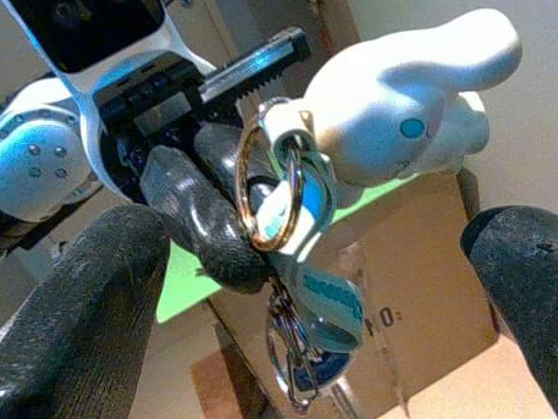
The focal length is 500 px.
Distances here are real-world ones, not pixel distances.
<question>Measure the point at (x=97, y=382) to the point at (x=217, y=310), straight line.</question>
<answer>Estimated: 33.0 inches.</answer>
<question>Estimate the extra distance from the camera to the point at (x=415, y=302) compared with the point at (x=125, y=287).</question>
<answer>I'd say 34.1 inches.</answer>
<question>Checking: how far is the point at (x=530, y=230) from my camera right now?</question>
<answer>The point at (x=530, y=230) sits about 3.4 inches away.</answer>
<question>The point at (x=401, y=273): less than 20 inches from camera? Return a boolean.</question>
<answer>False</answer>
